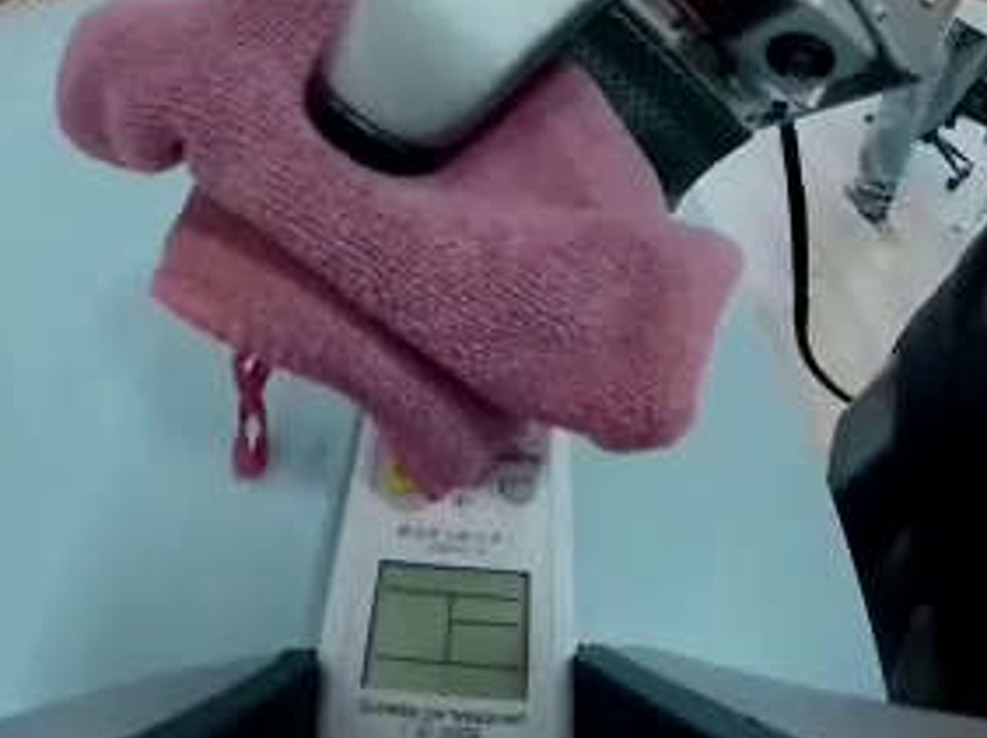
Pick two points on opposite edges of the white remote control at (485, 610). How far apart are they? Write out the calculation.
True size ≈ 3.6 cm
Endpoints: (328, 605), (573, 613)
Size in the image = √((573 - 328)² + (613 - 605)²) = 245 px
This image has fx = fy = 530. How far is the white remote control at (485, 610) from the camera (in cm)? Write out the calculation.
Distance from the camera = focal length · true size / size in the image = 530 · 3.6 / 245 = 7.8 cm
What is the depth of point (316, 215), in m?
0.083
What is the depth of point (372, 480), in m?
0.084
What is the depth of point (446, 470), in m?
0.087
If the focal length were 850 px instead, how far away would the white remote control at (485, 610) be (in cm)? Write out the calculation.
Distance from the camera = focal length · true size / size in the image = 850 · 3.6 / 245 = 12.5 cm
